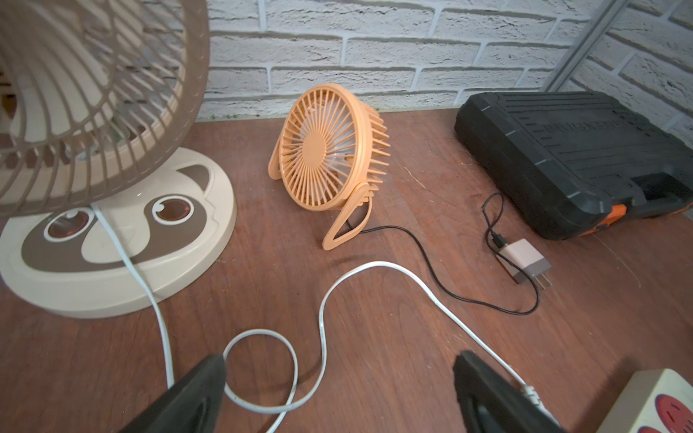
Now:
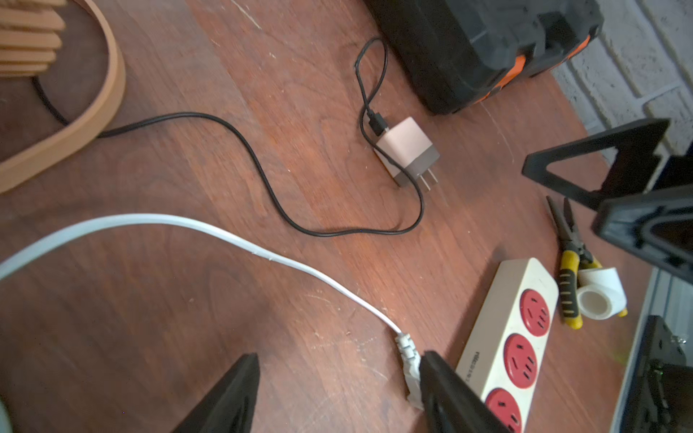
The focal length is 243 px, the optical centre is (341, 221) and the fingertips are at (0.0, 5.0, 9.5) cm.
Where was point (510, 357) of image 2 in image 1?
out of view
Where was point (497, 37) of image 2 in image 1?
[590, 195]
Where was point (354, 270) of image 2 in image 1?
[484, 329]
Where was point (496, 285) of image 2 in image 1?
[629, 388]
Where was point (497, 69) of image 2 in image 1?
[594, 213]
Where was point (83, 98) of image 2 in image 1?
[356, 217]
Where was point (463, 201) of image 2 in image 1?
[581, 307]
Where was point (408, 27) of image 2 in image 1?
[519, 187]
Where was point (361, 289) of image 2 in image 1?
[490, 344]
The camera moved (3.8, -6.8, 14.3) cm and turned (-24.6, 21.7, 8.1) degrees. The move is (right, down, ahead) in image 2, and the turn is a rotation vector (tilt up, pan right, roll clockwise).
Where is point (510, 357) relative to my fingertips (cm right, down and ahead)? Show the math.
In image 1: out of view, so can't triangulate
Depth by eye ≈ 18.3 cm
Right of the camera ≈ 12.8 cm
Down from the camera ≈ 9.6 cm
Offset = (right, down, depth) - fingertips = (12.8, 9.6, 18.3) - (0.0, 5.0, 9.5) = (12.8, 4.6, 8.8) cm
Would the fingertips close on that exact spot? no
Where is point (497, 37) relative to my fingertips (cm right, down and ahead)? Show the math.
In image 1: (590, 195)
Lens distortion: small
Corrected for the turn = (590, 195) rotated by (24.6, -21.7, -8.1) degrees = (459, 72)
Disparity in x = 459 - 497 = -38 px
Pixels from centre = 459 - 341 = 118 px
Depth = (focal length × move right - pixels from centre × move ahead) / disparity = (243 × 3.8 - 118 × 14.3) / (-38) = (923.4 - 1687.4) / (-38) = -764 / (-38) = 20.1 cm
Right of the camera ≈ 12.9 cm
Down from the camera ≈ -14.3 cm
Offset = (right, down, depth) - fingertips = (12.9, -14.3, 20.1) - (0.0, 5.0, 9.5) = (12.9, -19.3, 10.6) cm
Would the fingertips close on that exact spot? no
